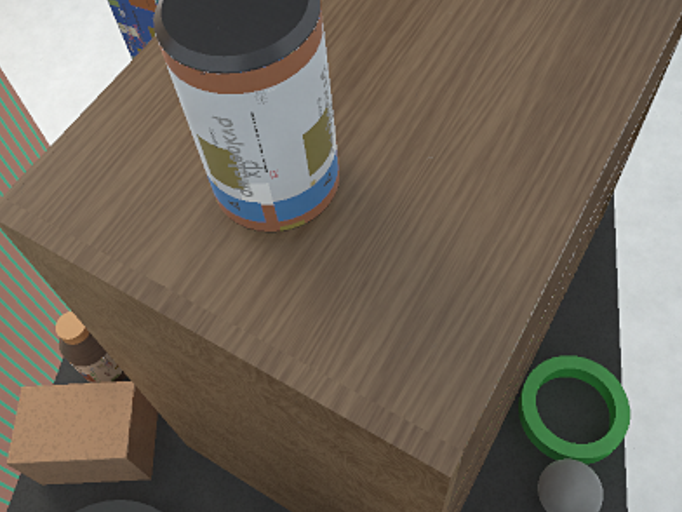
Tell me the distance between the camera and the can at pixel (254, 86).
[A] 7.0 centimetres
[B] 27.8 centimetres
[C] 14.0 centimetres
[B] 27.8 centimetres
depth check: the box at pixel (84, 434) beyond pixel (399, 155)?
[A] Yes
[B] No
[A] Yes
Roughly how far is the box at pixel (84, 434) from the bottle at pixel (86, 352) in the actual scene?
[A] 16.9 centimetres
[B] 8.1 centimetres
[B] 8.1 centimetres
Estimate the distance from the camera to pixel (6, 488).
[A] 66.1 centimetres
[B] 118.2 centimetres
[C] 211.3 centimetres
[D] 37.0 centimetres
[B] 118.2 centimetres
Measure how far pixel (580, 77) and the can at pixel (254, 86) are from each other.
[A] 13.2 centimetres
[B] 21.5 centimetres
[B] 21.5 centimetres
